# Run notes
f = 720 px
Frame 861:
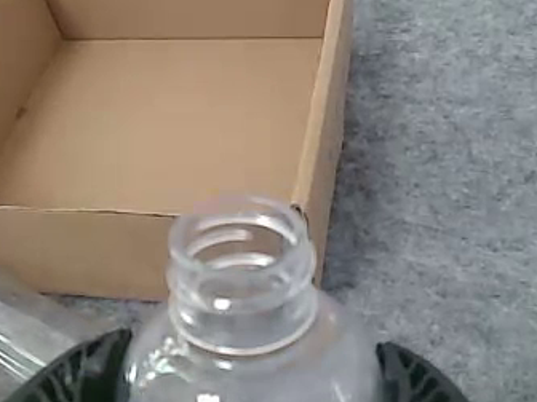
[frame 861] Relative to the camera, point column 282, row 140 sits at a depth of 357 mm.
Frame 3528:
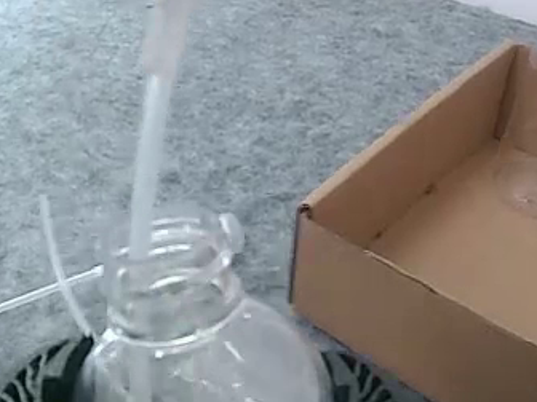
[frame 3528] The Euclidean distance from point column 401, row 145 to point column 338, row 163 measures 59 mm.
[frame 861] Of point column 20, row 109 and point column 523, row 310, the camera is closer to point column 523, row 310.
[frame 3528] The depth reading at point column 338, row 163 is 334 mm.
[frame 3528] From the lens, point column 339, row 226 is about 267 mm away.
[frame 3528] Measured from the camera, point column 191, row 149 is 338 mm away.
